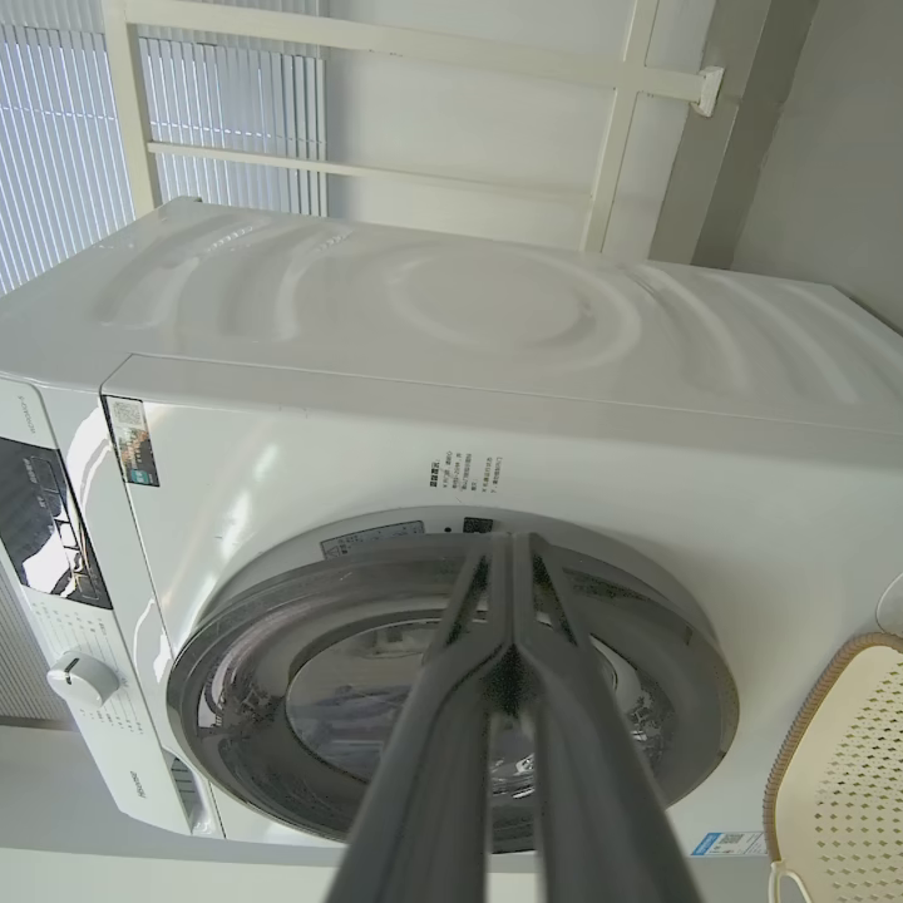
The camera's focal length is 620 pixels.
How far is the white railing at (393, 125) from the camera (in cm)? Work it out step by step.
True span ≈ 81.8 cm
Opposite edges: (119, 125), (628, 125)
Span in pixels = 628 − 119 = 509 px
Distance = focal length × true span / span in pixels = 620 × 81.8 / 509 = 99.6 cm
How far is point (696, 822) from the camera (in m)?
0.670
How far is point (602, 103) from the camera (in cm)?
102.7
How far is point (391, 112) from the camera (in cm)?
103.3
